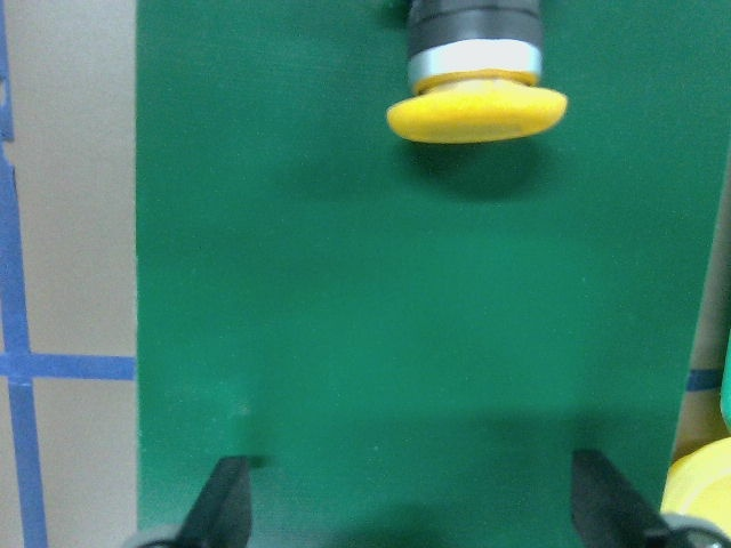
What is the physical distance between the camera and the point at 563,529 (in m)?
0.15

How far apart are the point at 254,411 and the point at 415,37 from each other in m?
0.10

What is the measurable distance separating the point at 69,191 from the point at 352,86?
0.433 ft

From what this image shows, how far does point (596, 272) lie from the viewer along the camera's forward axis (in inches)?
5.52

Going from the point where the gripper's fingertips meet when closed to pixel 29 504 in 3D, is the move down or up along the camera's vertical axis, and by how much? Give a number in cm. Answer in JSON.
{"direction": "down", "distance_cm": 4.0}

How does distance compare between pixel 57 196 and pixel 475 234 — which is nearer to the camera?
pixel 475 234

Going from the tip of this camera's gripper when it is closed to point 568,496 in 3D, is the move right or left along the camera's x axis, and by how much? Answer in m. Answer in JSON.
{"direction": "right", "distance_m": 0.046}

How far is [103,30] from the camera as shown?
19.2 cm

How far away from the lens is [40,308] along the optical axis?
21.0 cm

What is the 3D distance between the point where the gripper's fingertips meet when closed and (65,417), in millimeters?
148

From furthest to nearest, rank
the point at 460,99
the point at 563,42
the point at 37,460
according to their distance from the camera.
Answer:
1. the point at 37,460
2. the point at 563,42
3. the point at 460,99

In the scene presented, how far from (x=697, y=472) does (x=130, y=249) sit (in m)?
0.23

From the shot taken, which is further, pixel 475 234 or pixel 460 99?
pixel 475 234

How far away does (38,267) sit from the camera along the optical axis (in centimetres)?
20.7

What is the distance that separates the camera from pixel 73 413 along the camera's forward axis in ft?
0.71

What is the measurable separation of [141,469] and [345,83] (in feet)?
0.38

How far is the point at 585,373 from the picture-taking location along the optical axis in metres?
0.14

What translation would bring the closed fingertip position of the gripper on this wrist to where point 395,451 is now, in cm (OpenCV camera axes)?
(-0.4, -0.8, -1.2)

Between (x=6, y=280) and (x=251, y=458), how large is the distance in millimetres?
135

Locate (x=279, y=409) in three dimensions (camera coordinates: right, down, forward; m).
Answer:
(-0.024, 0.037, 0.144)

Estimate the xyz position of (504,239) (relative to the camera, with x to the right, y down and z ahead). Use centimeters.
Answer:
(3.5, -0.9, 13.8)

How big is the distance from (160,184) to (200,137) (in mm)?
15

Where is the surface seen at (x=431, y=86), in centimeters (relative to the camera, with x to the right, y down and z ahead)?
(1.4, -4.1, 11.7)

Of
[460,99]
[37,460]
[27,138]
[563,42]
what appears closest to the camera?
[460,99]

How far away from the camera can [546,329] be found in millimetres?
143

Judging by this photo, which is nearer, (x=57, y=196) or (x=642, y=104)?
(x=642, y=104)

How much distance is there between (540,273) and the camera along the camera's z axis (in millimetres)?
140
